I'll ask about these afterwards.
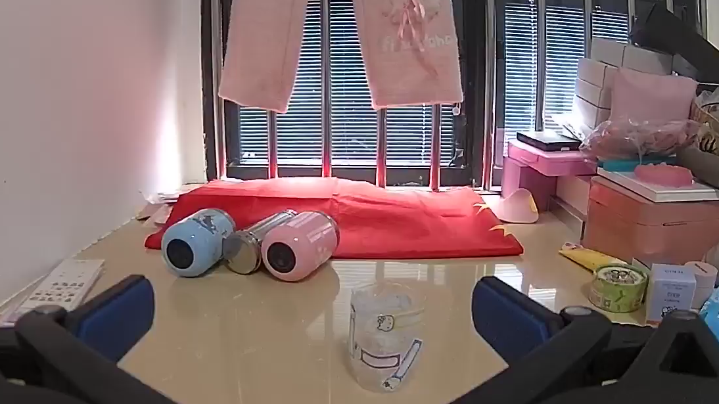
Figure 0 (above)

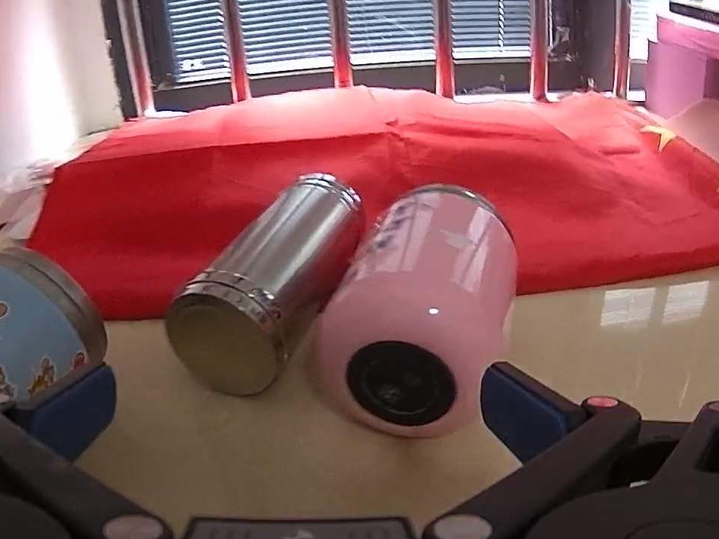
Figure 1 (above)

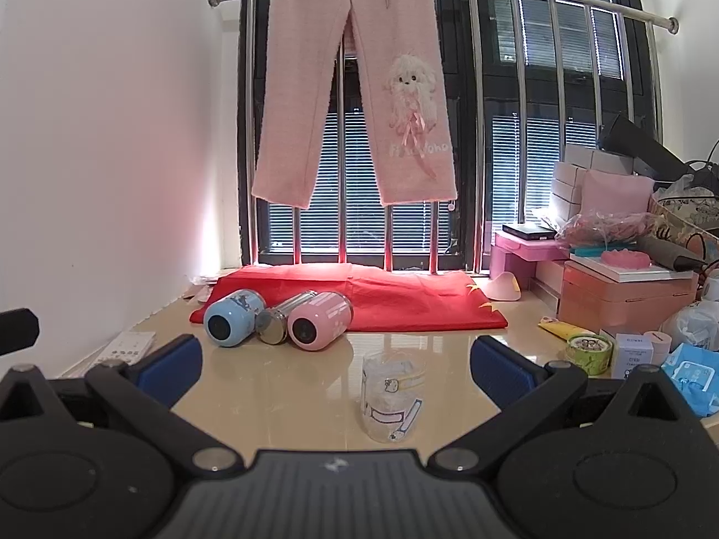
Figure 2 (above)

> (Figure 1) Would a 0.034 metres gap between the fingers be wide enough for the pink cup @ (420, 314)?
No
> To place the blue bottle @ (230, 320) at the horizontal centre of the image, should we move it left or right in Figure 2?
right
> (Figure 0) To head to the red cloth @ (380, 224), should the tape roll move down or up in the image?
up
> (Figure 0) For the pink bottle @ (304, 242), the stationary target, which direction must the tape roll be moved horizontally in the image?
left
